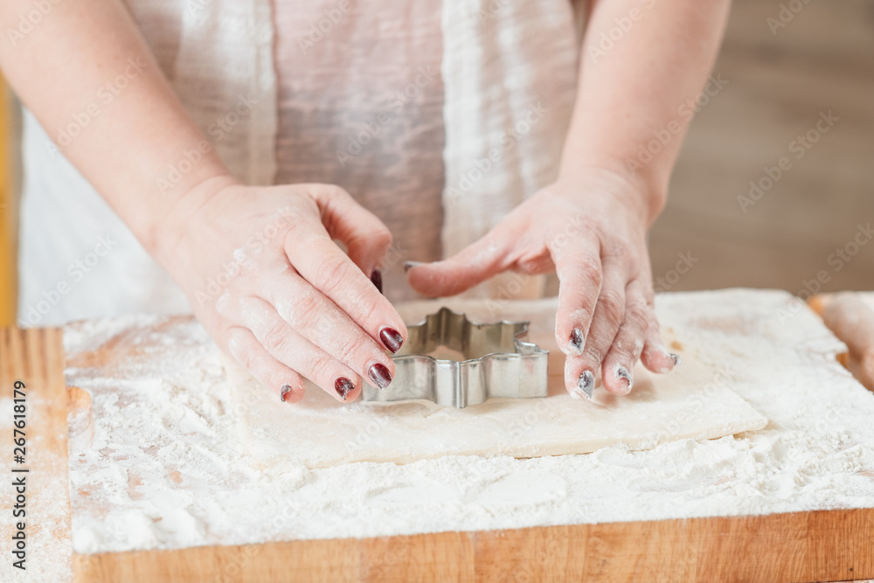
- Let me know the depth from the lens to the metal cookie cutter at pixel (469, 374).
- The metal cookie cutter at pixel (469, 374) sits about 682 millimetres away.
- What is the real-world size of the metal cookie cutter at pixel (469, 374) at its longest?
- Approximately 99 millimetres.
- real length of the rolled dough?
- Approximately 259 millimetres.
